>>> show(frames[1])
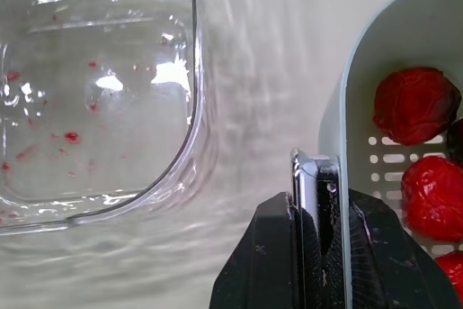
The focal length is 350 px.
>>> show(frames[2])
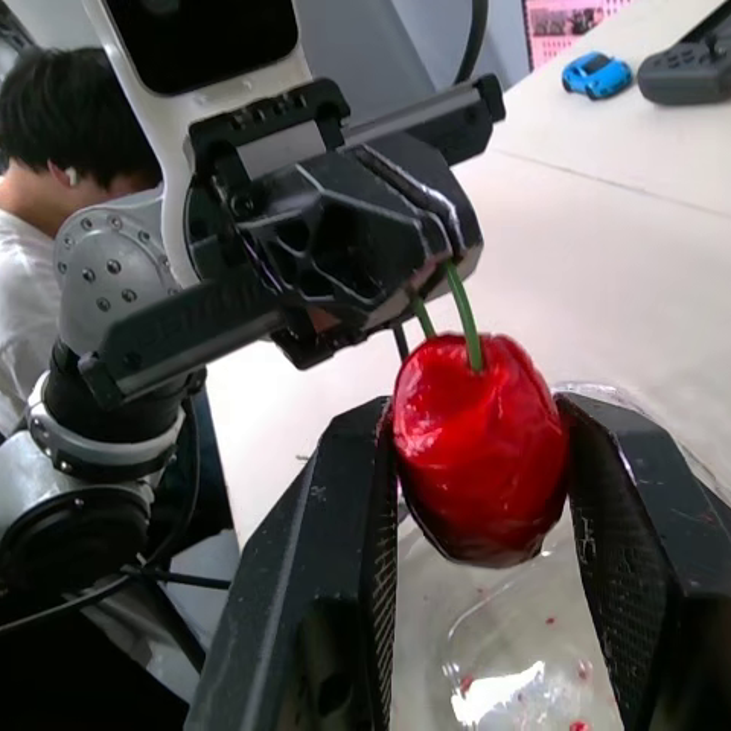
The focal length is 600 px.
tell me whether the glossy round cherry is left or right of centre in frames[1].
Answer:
right
